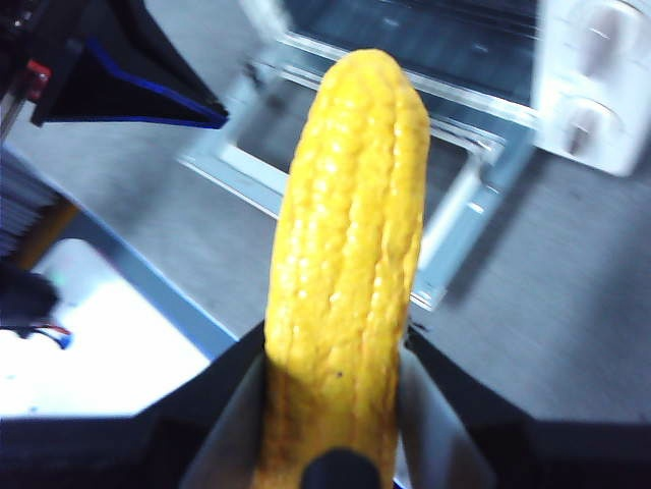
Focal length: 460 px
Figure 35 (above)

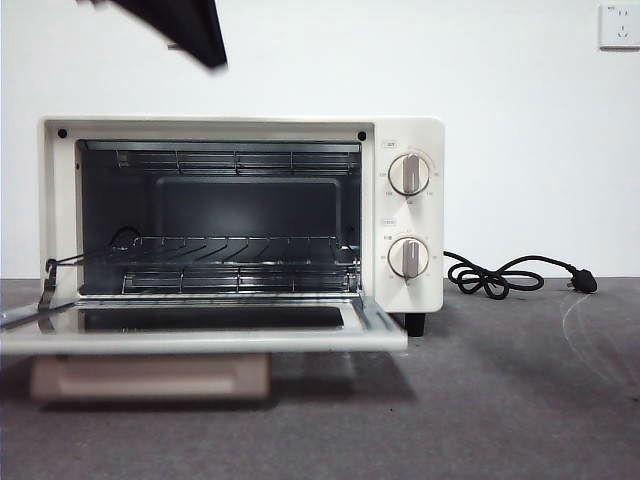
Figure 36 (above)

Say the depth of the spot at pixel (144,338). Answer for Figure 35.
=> About 17.4 in.
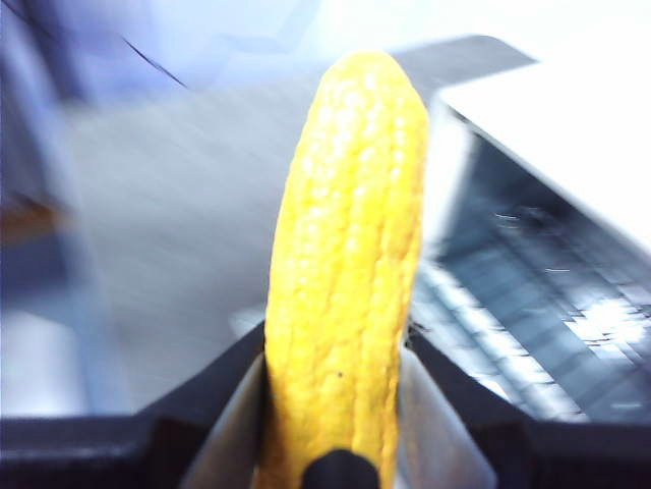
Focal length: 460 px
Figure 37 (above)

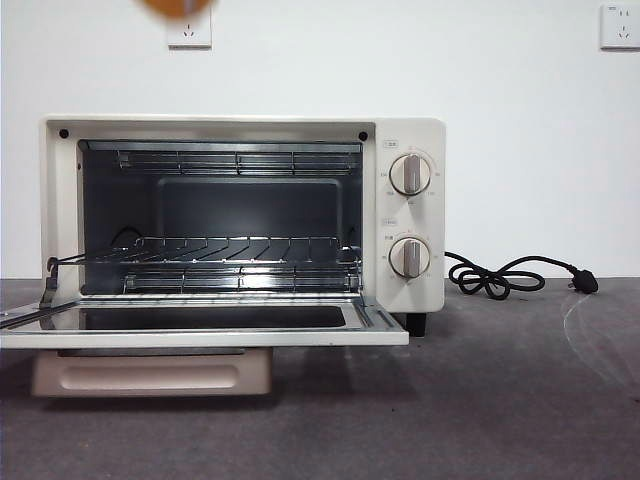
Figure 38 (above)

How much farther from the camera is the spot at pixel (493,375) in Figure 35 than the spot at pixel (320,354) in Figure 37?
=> 9.3 in.
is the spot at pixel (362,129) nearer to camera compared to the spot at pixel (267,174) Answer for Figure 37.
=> Yes.
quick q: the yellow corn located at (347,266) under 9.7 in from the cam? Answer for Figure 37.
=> Yes.
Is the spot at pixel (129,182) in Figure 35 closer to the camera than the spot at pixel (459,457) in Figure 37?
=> No.
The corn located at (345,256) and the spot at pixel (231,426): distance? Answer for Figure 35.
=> About 1.6 in.
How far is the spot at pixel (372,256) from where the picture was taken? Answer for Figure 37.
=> About 3.9 in.
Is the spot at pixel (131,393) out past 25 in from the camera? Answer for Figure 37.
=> No.
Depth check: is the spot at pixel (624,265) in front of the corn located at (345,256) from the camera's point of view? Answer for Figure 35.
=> No.
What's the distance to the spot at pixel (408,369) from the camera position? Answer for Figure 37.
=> About 4.2 in.
